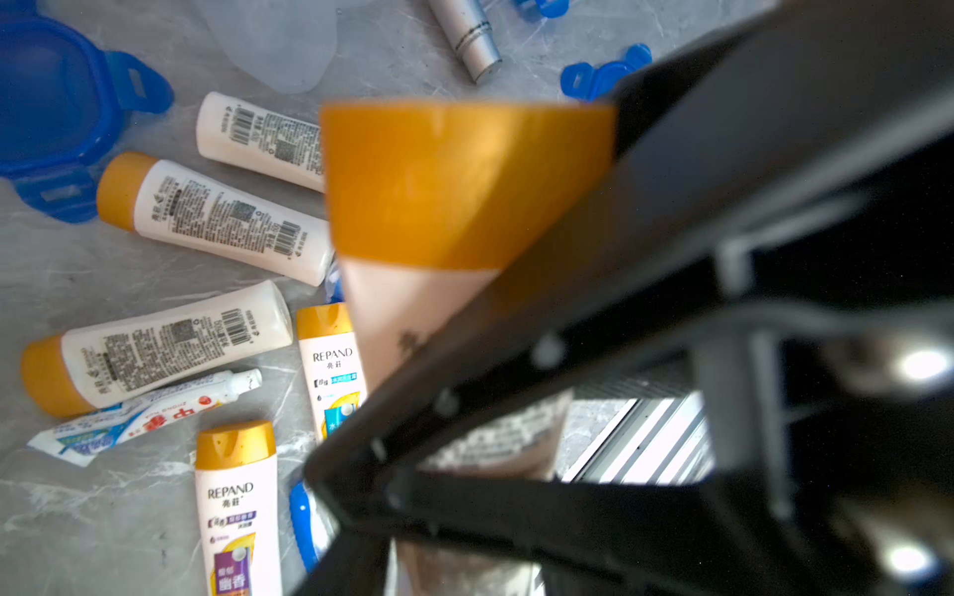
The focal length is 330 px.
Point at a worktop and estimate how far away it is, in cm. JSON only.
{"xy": [103, 516], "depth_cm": 19.0}
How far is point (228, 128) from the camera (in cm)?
19.2
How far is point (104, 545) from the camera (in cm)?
18.9
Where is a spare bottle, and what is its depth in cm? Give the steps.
Pixel: (217, 217)
Edge pixels: (207, 251), (226, 185)
Apparent span = sqrt((226 - 207)^2 + (251 - 185)^2) = 69 px
Real span ≈ 3.7 cm
Depth = focal length * real span / apparent span = 330 * 3.7 / 69 = 17.7 cm
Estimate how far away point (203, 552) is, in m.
0.186
